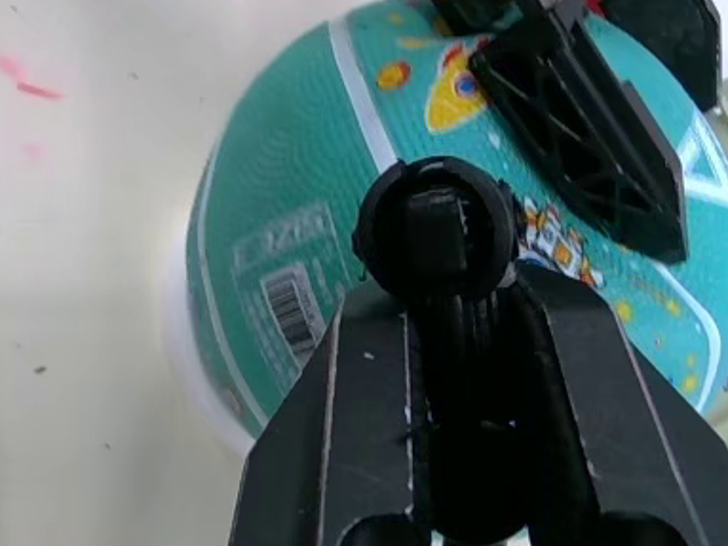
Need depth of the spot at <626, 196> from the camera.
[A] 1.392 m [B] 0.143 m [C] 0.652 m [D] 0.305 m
B
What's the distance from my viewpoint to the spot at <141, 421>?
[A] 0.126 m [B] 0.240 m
B
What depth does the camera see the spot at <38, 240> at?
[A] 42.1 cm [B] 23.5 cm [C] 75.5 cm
B
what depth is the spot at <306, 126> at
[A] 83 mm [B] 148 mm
B
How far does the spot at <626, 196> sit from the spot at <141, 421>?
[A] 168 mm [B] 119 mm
A
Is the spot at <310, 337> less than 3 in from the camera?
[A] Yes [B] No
B
